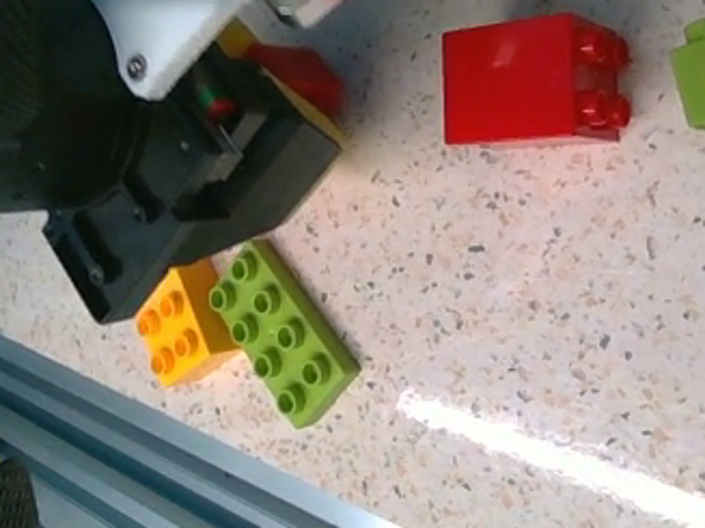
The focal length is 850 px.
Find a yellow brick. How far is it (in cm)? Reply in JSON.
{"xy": [188, 341], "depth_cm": 31.1}
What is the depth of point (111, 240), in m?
0.215
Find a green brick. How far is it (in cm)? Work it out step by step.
Pixel: (300, 356)
Opposite edges: (231, 267), (331, 405)
Size in the image = √((331 − 231)² + (405 − 267)²) = 170 px
Physical size ≈ 6.3 cm
Depth = focal length × physical size ÷ size in the image = 850 × 6.3 ÷ 170 = 31.5 cm
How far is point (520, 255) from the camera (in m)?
0.254
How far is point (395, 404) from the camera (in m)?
0.282
